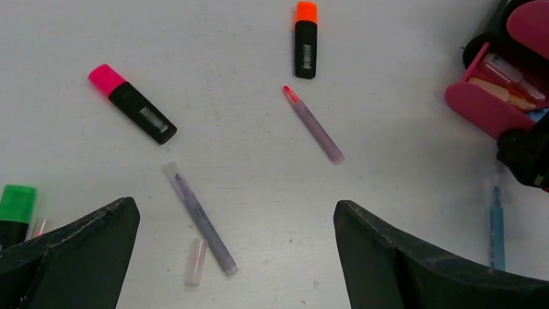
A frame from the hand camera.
Along where the gripper points, the separation between its tips and the orange highlighter at pixel <305, 39> is 303 mm.
Measured at the fingertips, my distance to the pink-tipped pen at pixel <313, 124> is 258 mm.
In this image, the depth of the green highlighter at pixel <10, 216> is roughly 303 mm.
Compared with the jaws, the purple pen at pixel <201, 217> is off to the left.
With the gripper as reference, the orange highlighter at pixel <305, 39> sits to the right.
Relative to the gripper, the pink highlighter at pixel <133, 104> is on the left.
In the photo, the green highlighter at pixel <10, 216> is found to the left of the gripper.
